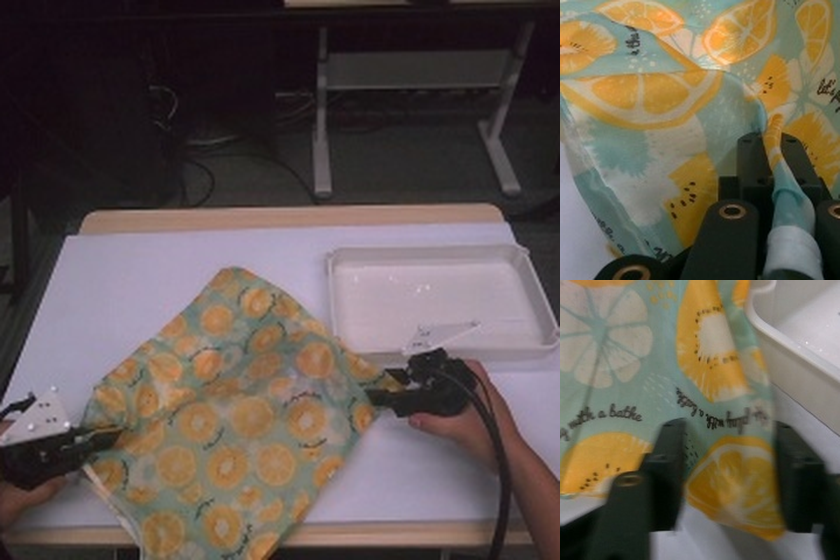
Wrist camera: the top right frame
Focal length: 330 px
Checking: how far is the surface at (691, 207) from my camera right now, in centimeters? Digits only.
11.0
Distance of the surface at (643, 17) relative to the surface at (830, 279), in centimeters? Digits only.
17.4
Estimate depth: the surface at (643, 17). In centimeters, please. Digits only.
19.4
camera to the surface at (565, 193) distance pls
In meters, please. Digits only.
0.152
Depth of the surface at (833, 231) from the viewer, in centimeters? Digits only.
6.4
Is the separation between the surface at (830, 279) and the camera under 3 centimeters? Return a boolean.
false
